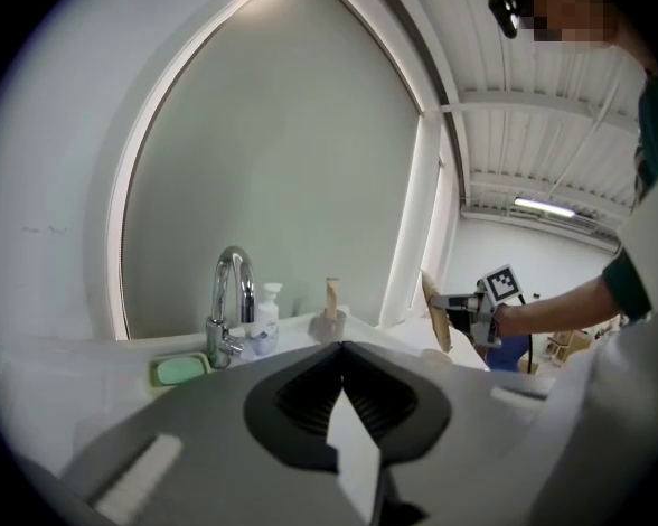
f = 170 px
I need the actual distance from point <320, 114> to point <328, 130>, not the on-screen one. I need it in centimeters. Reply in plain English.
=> ~7.2 cm
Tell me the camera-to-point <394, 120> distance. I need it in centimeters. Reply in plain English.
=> Somewhere near 94.0 cm.
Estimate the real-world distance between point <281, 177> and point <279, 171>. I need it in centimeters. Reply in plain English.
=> Approximately 2.0 cm.
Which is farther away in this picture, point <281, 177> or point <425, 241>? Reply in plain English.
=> It's point <425, 241>.
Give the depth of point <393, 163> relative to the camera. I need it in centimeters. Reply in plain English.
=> Approximately 103.2 cm.
